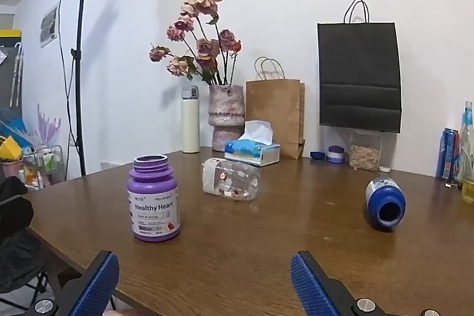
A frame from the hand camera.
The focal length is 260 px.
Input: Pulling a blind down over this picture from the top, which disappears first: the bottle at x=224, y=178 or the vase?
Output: The vase.
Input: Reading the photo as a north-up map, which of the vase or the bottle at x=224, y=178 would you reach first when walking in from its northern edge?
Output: The vase.
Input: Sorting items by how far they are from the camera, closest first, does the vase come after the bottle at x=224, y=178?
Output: Yes.
